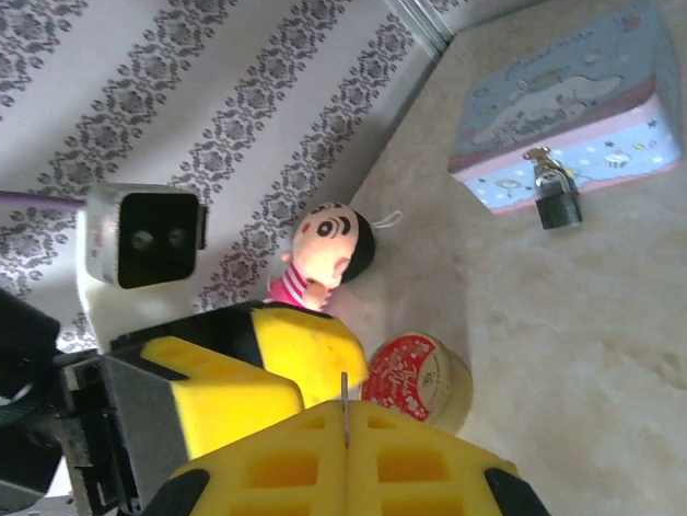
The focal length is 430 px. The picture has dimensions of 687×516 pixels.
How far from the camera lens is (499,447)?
0.318 metres

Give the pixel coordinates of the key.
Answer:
(344,390)

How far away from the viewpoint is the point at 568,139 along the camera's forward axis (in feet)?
1.111

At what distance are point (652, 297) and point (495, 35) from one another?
19.85 inches

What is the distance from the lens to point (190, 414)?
12.9 cm

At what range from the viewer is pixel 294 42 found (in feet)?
2.246

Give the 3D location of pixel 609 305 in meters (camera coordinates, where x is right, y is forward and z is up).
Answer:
(0.196, 0.314, -0.035)

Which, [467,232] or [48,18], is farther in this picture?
[48,18]

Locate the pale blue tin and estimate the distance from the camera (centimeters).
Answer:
[560,102], 35.5 centimeters

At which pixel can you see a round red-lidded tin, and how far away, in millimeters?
[414, 379], 362 millimeters

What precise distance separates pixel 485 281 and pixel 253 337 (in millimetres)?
275

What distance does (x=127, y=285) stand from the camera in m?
0.176

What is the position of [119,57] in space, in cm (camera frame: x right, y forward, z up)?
(-30.3, 57.8, 27.1)

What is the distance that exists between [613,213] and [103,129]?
0.614 metres

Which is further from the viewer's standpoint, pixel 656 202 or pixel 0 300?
pixel 656 202

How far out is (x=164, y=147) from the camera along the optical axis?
625 millimetres

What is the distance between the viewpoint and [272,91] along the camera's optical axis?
2.243 feet

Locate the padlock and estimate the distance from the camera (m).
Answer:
[558,204], 0.367 m

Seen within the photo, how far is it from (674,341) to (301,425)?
0.964ft

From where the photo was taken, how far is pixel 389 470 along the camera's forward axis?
71 mm

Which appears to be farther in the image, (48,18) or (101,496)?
(48,18)
